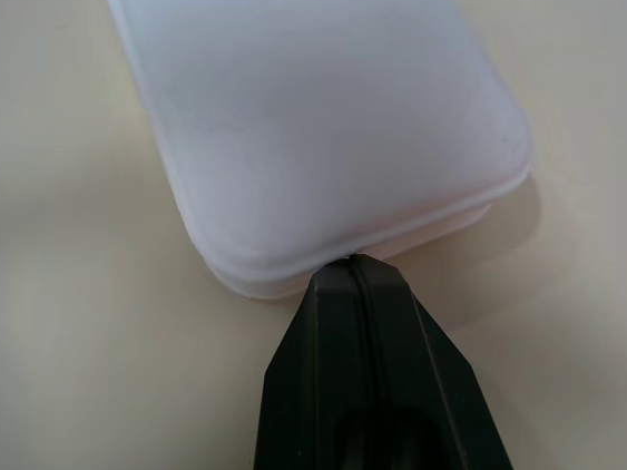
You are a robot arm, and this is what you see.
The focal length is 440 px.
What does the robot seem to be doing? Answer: It seems to be touching or trying to grip the edge of a white container.
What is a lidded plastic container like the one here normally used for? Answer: It is normally used for storing food or small items.
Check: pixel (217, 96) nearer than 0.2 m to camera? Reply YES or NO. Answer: YES
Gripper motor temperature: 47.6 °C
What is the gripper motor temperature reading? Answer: The gripper motor temperature is 47.6 °C.
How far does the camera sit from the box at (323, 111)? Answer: The box at (323, 111) has a depth from the camera of 0.092 m.
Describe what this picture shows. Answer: A dark gripper reaches toward the edge of a whitish, rounded-corner container with a lid, resting on a plain pale surface.
